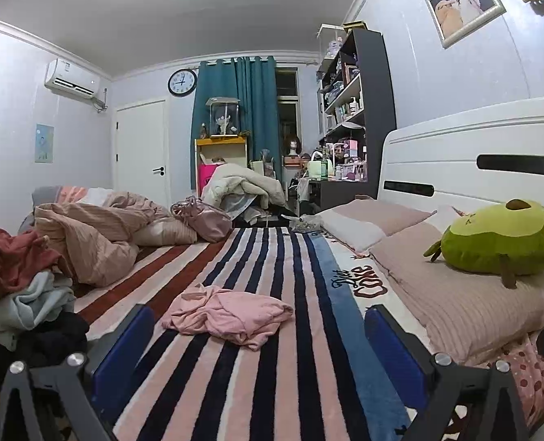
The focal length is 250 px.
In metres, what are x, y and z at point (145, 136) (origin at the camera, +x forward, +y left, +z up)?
(2.956, 1.703, 1.171)

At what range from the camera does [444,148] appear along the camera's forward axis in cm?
89.6

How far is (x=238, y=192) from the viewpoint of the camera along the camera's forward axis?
193.0 centimetres

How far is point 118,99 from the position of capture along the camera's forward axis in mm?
2829

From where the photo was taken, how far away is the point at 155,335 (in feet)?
1.38

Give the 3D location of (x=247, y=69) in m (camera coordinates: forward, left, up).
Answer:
(2.820, 0.297, 1.979)

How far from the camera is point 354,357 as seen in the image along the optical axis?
14.58 inches

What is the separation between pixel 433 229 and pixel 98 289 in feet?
3.60

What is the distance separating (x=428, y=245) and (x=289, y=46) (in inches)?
125.25

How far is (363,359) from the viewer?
0.36 m

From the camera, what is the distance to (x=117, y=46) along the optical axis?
6.683ft

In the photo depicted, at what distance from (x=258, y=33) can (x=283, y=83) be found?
31.64 inches

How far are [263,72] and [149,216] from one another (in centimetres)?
267.1

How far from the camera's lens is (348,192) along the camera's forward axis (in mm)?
1600

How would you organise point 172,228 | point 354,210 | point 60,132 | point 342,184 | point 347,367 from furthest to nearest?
point 60,132 > point 342,184 > point 354,210 > point 172,228 > point 347,367

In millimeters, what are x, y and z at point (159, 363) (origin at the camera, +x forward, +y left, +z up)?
(342, 189, -241)

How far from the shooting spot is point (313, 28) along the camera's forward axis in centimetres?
228.3

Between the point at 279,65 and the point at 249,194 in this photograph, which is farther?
the point at 279,65

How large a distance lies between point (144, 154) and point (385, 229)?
3.14 meters

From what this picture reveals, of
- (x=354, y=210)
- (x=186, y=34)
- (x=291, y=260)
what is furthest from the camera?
(x=186, y=34)

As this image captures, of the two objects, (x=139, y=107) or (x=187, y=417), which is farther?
(x=139, y=107)

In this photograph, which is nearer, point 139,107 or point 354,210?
point 354,210

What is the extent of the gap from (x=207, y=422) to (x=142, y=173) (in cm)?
338.3
